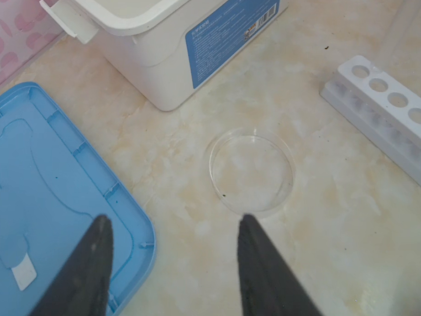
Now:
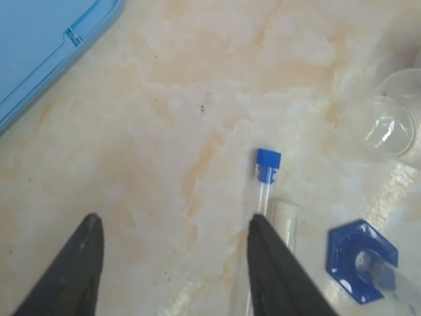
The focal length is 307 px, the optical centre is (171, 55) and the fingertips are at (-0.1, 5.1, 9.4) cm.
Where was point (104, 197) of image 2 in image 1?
out of view
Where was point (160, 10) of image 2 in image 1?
[187, 266]
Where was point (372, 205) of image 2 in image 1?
out of view
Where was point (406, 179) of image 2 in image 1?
out of view
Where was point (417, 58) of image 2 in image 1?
out of view
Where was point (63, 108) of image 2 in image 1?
out of view
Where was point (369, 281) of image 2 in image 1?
out of view
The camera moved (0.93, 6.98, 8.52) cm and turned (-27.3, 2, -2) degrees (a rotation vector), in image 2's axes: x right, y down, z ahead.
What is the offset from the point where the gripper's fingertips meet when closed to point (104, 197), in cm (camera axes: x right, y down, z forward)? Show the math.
In image 1: out of view, so can't triangulate
Depth by eye ~ 22.8 cm
Right of the camera ~ -5.0 cm
Down from the camera ~ 9.8 cm
From the fingertips = (right, down, depth) - fingertips = (-5.0, 9.8, 22.8) - (-0.1, 5.1, 9.4) = (-4.9, 4.7, 13.4) cm
Is that point where the fingertips would close? no
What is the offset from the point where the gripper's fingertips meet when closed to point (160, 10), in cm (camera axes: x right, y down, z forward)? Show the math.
In image 1: (187, 266)
Lens distortion: small, but non-square pixels can throw off triangulation
Depth by eye ~ 26.3 cm
Right of the camera ~ -1.0 cm
Down from the camera ~ -3.6 cm
From the fingertips = (right, down, depth) - fingertips = (-1.0, -3.6, 26.3) - (-0.1, 5.1, 9.4) = (-0.9, -8.7, 16.9) cm
Is that point where the fingertips would close? no
